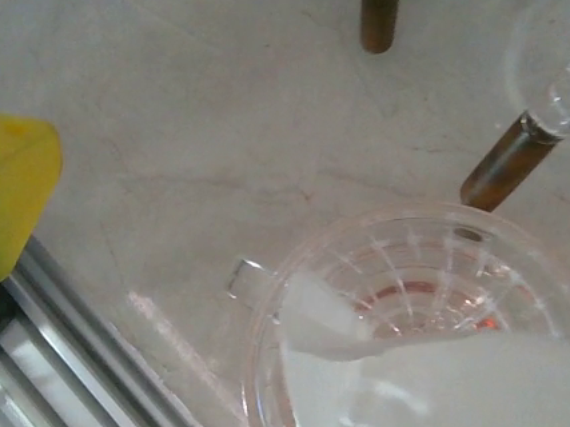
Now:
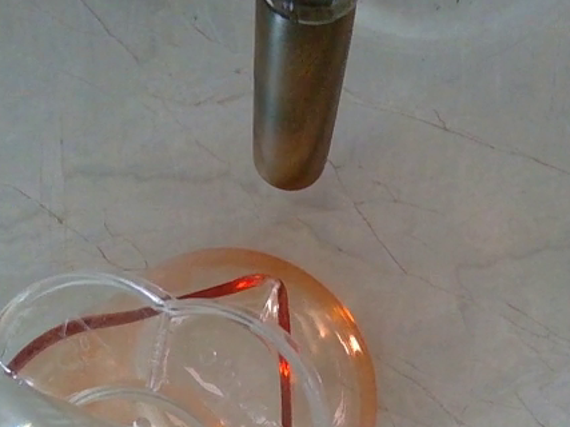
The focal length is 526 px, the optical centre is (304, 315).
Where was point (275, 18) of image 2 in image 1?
[523, 133]
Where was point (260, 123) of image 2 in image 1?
[480, 175]
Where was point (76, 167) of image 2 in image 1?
[327, 168]
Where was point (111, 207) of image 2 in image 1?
[343, 197]
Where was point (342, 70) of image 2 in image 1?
[539, 162]
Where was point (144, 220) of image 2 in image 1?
[362, 210]
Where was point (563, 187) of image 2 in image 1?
out of view
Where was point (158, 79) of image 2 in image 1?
[393, 128]
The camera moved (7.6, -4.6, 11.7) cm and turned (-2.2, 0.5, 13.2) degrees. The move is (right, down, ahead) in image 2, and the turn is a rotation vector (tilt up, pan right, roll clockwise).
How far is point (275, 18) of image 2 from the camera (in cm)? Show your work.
In image 1: (523, 133)
Lens distortion: small
With the camera's turn undone = (523, 133) rotated by (2.2, -0.5, -13.2) degrees = (471, 65)
Parallax in x = 471 - 275 = 196 px
Pixels from centre = 471 - 304 = 167 px
Depth = (focal length × move right - pixels from centre × move ahead) / parallax = (526 × 7.6 - 167 × 11.7) / 196 = (3997.6 - 1953.9) / 196 = 2043.7 / 196 = 10.4 cm
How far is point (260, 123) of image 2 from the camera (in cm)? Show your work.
In image 1: (480, 175)
Lens distortion: small
With the camera's turn undone = (480, 175) rotated by (2.2, -0.5, -13.2) degrees = (438, 117)
Parallax in x = 438 - 260 = 178 px
Pixels from centre = 438 - 304 = 134 px
Depth = (focal length × move right - pixels from centre × move ahead) / parallax = (526 × 7.6 - 134 × 11.7) / 178 = (3997.6 - 1567.8) / 178 = 2429.8 / 178 = 13.7 cm
